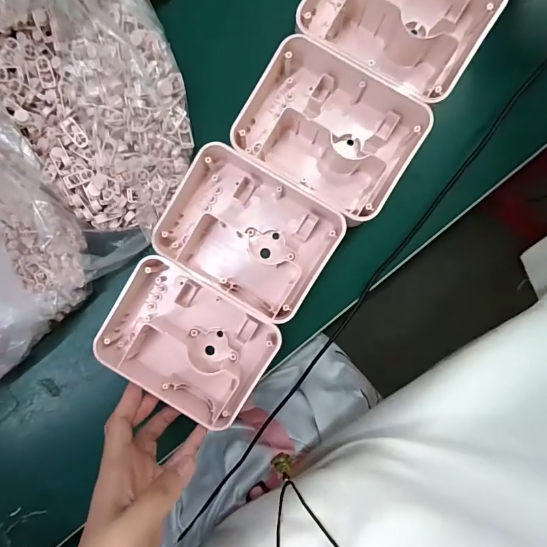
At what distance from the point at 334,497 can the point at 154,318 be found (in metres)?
0.193

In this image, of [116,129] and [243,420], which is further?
[243,420]

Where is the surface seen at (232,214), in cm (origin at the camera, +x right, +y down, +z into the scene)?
(-3.7, -5.0, 32.8)

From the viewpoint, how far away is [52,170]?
0.302 metres

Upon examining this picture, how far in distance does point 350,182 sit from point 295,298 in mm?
112

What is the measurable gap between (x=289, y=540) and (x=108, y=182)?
0.285 metres

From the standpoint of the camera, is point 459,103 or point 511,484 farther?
point 459,103

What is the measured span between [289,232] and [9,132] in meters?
0.233

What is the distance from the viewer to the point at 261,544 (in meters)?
0.242

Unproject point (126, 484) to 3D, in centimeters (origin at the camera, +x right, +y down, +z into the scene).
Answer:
(-9.3, 13.3, 22.6)

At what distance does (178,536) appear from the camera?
404 mm

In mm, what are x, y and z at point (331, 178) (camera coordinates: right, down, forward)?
(47, -79, 328)

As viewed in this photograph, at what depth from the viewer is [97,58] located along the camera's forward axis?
30.0 cm

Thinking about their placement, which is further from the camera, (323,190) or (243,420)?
(243,420)

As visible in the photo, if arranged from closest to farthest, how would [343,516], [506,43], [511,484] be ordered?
1. [511,484]
2. [343,516]
3. [506,43]

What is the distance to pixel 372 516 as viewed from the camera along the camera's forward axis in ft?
0.706

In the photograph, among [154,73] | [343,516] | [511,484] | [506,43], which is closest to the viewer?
[511,484]

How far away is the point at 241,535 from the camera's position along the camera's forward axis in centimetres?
26.4

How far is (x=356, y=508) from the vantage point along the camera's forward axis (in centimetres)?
22.5

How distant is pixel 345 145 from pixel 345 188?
3.5 centimetres

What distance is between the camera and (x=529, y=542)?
0.169 meters

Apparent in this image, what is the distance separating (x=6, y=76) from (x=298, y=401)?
42.6 cm

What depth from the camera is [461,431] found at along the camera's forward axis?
0.792ft
